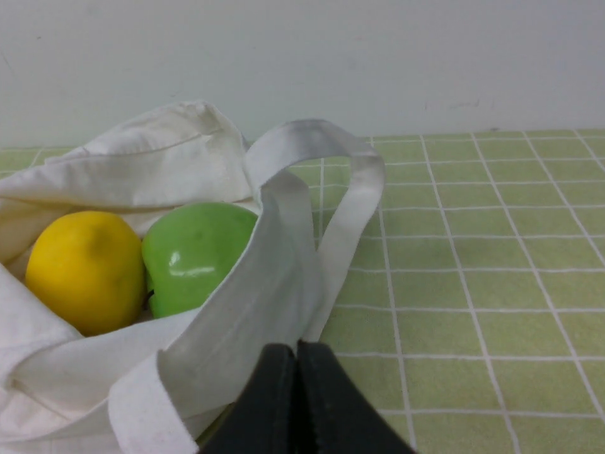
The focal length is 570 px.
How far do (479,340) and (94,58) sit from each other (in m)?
0.438

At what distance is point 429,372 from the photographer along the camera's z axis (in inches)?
12.91

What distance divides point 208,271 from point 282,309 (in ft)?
0.139

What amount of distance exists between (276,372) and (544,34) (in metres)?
0.527

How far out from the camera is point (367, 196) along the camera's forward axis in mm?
364

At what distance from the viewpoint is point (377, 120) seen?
0.588 metres

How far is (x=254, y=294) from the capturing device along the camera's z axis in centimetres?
26.7

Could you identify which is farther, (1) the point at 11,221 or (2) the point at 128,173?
(2) the point at 128,173

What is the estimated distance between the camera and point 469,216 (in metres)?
0.463

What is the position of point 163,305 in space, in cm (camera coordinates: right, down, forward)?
(-7.0, 4.0, 28.5)

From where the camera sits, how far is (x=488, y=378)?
32.3 cm

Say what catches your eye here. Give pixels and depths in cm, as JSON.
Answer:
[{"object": "lemon", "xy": [86, 271], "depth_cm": 29.2}, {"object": "bag", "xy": [215, 341], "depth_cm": 25.6}]

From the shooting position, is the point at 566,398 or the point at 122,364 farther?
the point at 566,398

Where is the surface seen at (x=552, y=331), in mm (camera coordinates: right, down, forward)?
(150, 63, 352)

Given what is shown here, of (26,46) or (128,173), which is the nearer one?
(128,173)

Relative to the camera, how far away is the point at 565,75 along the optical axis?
55.7 centimetres

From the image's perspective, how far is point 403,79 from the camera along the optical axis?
56.1 cm

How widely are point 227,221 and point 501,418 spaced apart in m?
0.175
